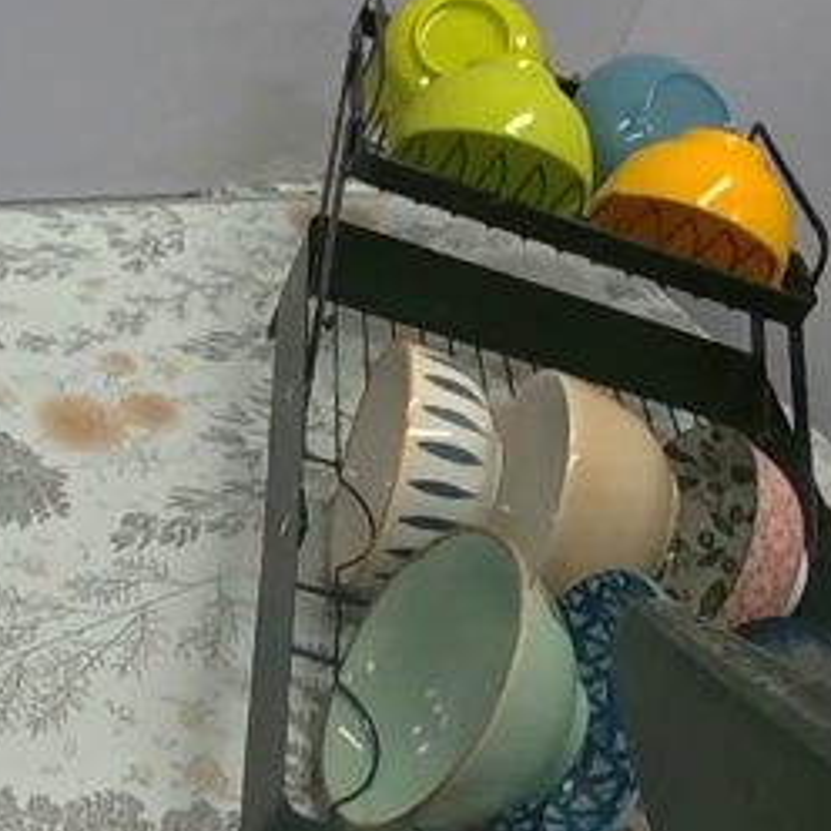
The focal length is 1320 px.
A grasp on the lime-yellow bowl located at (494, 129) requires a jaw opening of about 6.6 centimetres.
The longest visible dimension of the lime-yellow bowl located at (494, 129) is 9.3 centimetres.
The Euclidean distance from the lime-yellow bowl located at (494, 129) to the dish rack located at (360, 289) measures 12.5 centimetres.
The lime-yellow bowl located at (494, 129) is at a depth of 66.0 centimetres.
